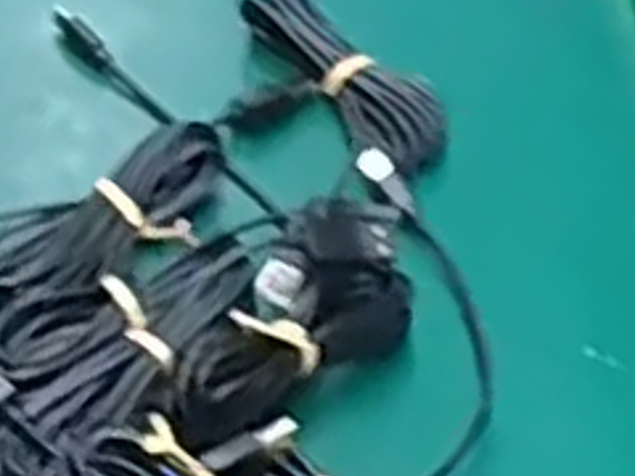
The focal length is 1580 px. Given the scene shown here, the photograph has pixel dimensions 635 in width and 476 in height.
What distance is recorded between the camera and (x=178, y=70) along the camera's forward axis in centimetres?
54.5

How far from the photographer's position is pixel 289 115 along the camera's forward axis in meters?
0.537

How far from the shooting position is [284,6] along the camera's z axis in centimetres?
55.0

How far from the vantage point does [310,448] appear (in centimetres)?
47.9

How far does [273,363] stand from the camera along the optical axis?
0.448 meters

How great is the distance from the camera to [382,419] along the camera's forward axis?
486 millimetres

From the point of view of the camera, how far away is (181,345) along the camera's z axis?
0.445 meters

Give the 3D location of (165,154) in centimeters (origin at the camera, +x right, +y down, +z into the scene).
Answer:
(-4.8, -2.6, 49.9)

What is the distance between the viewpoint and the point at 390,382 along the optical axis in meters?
0.487

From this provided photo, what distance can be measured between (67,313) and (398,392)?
10.5cm

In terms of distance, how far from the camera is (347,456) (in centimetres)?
48.1

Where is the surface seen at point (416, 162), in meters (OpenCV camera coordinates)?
(0.033, -0.025, 0.532)

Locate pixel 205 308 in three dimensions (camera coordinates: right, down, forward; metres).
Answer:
(-0.032, 0.020, 0.453)
